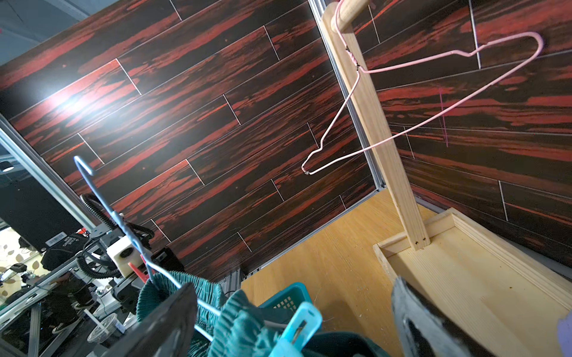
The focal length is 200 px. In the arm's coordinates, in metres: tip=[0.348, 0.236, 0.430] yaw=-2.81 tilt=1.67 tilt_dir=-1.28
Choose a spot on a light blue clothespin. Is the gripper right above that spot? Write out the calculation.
Light blue clothespin: at (298, 327)
Where the gripper would land: below the image
Gap right in the image ≈ -0.013 m
Gap up in the image ≈ 0.010 m
Image right, in the arm's axes = (cos(yaw), sin(yaw)) = (cos(-2.81), sin(-2.81)) = (-0.946, -0.326)
Image up, in the arm's axes = (-sin(yaw), cos(yaw)) = (0.326, -0.946)
Move = gap right × image right + gap up × image up = -0.013 × (-0.946, -0.326) + 0.010 × (0.326, -0.946) = (0.016, -0.005) m
Target = tip + move = (0.348, 0.236) + (0.016, -0.005) = (0.364, 0.231) m
Distance to move = √(0.016² + (-0.005)²) = 0.017 m
Lined up (within 0.02 m)? 0.017 < 0.02, so yes
